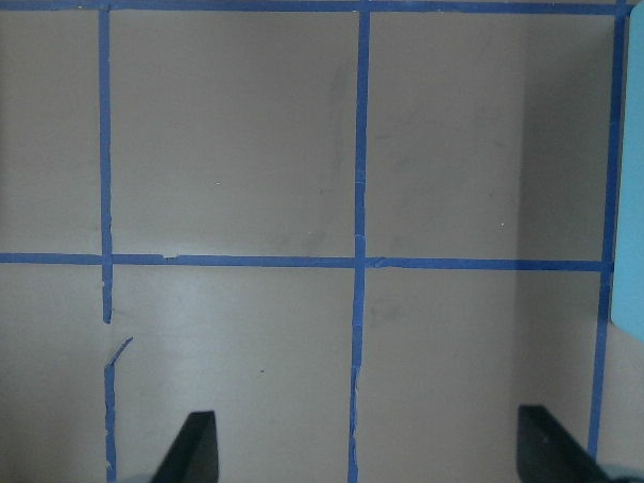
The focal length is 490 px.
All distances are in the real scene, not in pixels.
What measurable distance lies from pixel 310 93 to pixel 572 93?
0.248 meters

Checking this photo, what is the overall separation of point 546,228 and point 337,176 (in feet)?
0.689

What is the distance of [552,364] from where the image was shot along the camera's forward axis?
1.599 feet

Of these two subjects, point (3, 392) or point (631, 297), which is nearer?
point (631, 297)

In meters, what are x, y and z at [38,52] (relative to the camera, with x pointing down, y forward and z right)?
(-0.180, 0.469, -0.270)

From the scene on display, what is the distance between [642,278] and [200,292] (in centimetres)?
40.7

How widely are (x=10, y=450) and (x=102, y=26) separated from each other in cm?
43.7

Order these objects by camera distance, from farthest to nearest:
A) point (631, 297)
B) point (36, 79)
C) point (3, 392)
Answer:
1. point (3, 392)
2. point (36, 79)
3. point (631, 297)

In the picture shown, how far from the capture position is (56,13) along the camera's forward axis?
0.465 metres

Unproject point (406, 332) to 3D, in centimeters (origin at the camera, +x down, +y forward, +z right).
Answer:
(9.0, 48.8, 8.4)

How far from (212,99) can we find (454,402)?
0.382 m

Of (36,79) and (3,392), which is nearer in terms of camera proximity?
(36,79)

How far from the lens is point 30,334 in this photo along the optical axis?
498 mm

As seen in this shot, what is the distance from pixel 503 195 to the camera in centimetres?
47.1

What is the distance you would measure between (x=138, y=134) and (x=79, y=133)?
0.189ft

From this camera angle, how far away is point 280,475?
507 millimetres

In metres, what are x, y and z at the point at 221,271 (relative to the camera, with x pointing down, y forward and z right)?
(0.030, 0.487, -0.099)

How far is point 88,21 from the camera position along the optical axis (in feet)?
1.526

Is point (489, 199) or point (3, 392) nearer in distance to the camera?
point (489, 199)

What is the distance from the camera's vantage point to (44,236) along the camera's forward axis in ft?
1.597

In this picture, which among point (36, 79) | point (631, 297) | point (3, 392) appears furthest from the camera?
point (3, 392)

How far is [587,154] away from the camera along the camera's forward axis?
18.31 inches

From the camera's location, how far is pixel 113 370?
1.640ft
